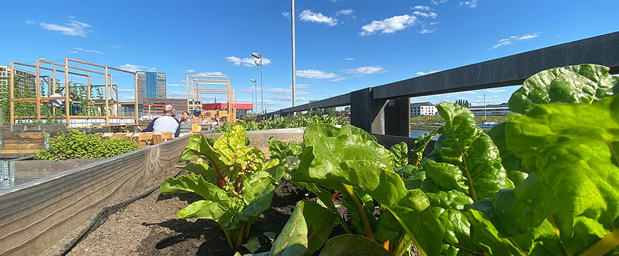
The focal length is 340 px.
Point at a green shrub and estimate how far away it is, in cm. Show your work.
Location: (83, 147)
Opposite edges: (34, 155), (138, 145)
Span in pixels = sqrt((138 - 34)**2 + (155 - 145)**2) = 104 px
Real span ~ 129.5 cm
Depth = focal length * real span / span in pixels = 340 * 129.5 / 104 = 423.4 cm
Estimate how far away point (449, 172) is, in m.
1.563
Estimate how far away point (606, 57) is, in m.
1.873
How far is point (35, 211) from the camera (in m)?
2.008
